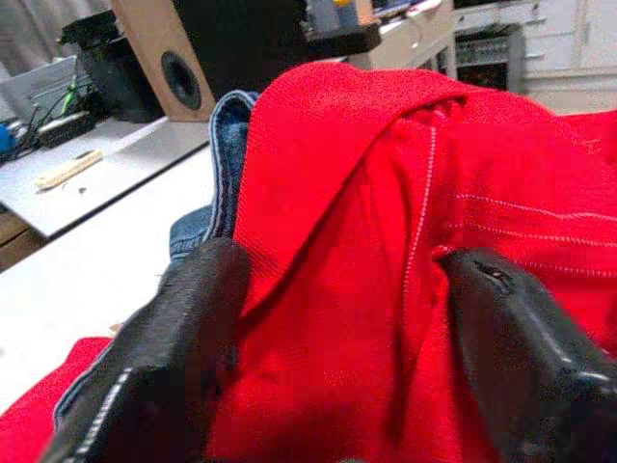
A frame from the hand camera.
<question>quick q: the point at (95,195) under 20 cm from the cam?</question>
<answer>no</answer>
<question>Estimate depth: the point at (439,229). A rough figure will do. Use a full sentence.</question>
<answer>The depth of the point at (439,229) is 10 cm.</answer>
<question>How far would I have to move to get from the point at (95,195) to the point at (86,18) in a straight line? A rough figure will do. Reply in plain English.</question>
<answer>Straight-line distance, the point at (95,195) to the point at (86,18): 53 cm.</answer>
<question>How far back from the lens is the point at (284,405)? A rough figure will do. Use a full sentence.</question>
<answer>Looking through the camera, the point at (284,405) is about 10 cm away.</answer>
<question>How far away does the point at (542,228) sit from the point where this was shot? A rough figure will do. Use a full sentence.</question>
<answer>The distance between the lens and the point at (542,228) is 10 cm.</answer>
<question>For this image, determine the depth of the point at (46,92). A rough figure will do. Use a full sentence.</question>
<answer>The point at (46,92) lies at roughly 104 cm from the camera.</answer>
